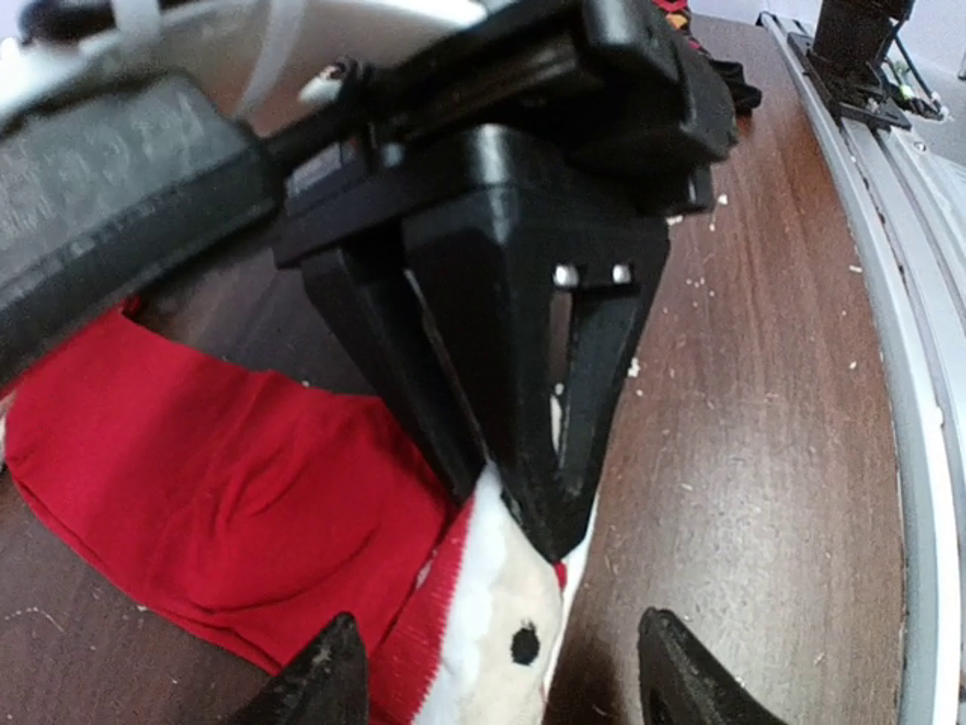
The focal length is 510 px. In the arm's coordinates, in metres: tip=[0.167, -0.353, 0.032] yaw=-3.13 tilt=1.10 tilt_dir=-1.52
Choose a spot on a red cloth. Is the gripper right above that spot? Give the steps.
Red cloth: pixel (257, 505)
Spot straight below the gripper: (501, 636)
Gap right in the picture ≈ -0.069 m
Gap up in the picture ≈ 0.033 m
Picture right, in the arm's axes = (cos(yaw), sin(yaw)) = (cos(-3.13), sin(-3.13)) = (-1.000, -0.012)
Picture up, in the arm's axes = (-sin(yaw), cos(yaw)) = (0.012, -1.000)
Move = gap right × picture right + gap up × picture up = -0.069 × (-1.000, -0.012) + 0.033 × (0.012, -1.000) = (0.069, -0.032) m
Target = tip + move = (0.167, -0.353) + (0.069, -0.032) = (0.236, -0.385) m
Length of the move = √(0.069² + (-0.032)²) = 0.076 m
Lined up (within 0.02 m)? 0.076 ≥ 0.02, so no
